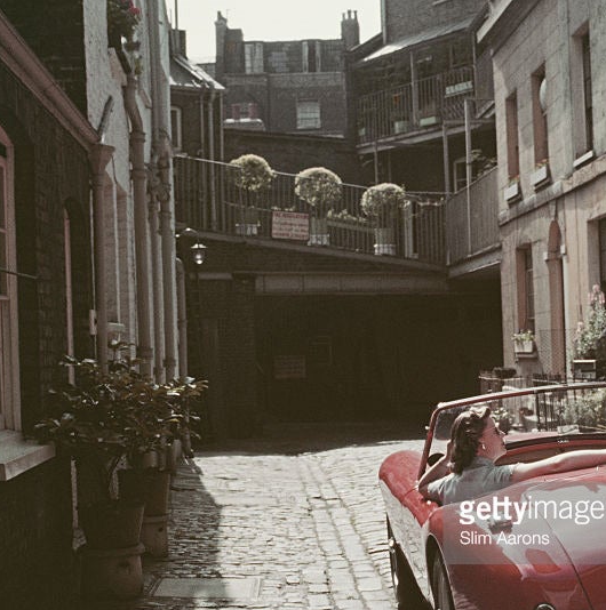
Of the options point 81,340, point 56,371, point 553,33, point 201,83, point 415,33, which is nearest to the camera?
point 56,371

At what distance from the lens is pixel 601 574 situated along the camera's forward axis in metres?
3.90

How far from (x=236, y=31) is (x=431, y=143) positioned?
16.0m

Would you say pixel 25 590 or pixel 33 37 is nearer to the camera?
pixel 25 590

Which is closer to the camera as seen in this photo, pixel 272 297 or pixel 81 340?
pixel 81 340

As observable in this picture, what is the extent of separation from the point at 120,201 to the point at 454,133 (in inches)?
783

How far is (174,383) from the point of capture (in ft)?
27.4

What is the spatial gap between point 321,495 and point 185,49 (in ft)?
97.4

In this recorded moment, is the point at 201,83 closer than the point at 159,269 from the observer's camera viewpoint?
No

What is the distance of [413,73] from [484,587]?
107 ft

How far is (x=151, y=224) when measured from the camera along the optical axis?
692 inches

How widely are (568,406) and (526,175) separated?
11493 mm

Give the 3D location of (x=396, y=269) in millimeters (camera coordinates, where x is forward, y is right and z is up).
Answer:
(25946, 2078, 801)

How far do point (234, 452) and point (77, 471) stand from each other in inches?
426

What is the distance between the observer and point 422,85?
35308 mm

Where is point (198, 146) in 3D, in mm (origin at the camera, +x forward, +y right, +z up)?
(29912, -2665, 4038)

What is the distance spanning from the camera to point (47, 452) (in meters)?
7.37

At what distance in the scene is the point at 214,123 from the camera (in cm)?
3070

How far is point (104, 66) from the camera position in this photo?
37.3 ft

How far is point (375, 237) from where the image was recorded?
85.8 ft

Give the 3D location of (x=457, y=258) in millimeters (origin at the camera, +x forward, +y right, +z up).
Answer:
(25183, 3356, 1001)

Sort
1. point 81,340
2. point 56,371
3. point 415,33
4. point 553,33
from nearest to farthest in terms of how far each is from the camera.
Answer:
point 56,371 → point 81,340 → point 553,33 → point 415,33

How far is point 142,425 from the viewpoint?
7.60 m
